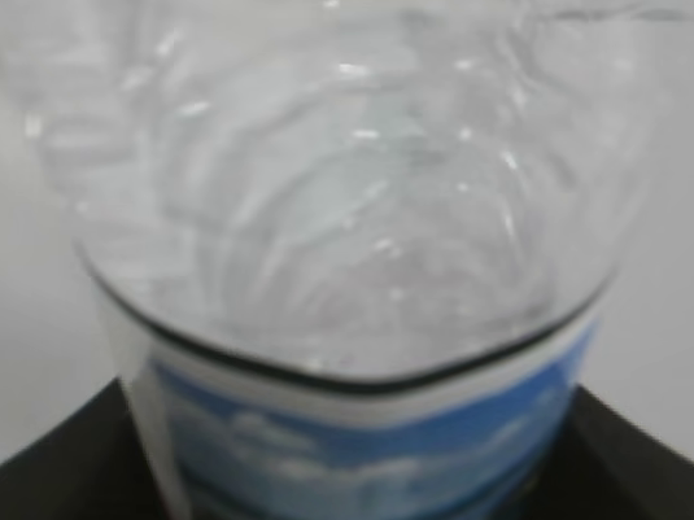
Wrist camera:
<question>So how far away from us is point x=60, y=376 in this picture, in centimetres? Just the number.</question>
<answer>21.9</answer>
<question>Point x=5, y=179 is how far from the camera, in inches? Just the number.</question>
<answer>7.5</answer>
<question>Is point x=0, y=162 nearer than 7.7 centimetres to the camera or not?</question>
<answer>No.</answer>
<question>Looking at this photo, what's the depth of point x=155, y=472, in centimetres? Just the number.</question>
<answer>9.1</answer>
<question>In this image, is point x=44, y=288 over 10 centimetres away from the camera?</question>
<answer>Yes.</answer>
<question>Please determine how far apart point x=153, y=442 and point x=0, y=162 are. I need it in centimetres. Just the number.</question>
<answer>13.7</answer>
